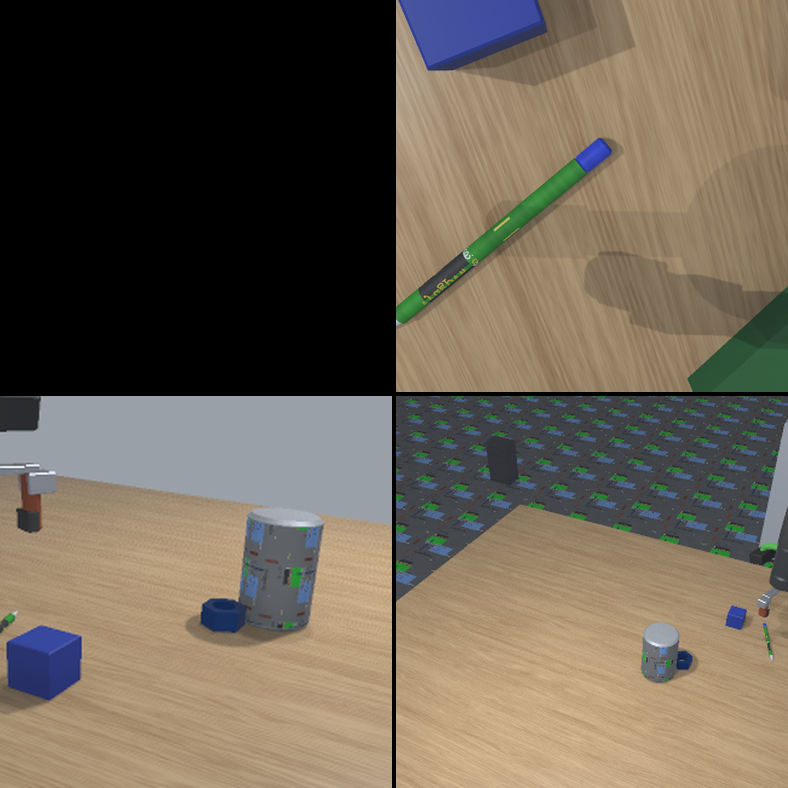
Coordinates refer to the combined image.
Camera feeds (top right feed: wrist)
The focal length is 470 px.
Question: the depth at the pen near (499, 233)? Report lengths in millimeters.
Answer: Approx. 180 mm

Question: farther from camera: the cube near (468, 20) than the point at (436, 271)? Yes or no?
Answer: No

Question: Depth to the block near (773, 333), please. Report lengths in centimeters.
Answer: Approx. 19.1 cm

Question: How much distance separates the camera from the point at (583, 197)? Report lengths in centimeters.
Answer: Approx. 18.7 cm

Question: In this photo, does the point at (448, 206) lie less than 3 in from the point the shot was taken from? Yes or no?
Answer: No

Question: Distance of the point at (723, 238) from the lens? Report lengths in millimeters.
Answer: Approx. 196 mm

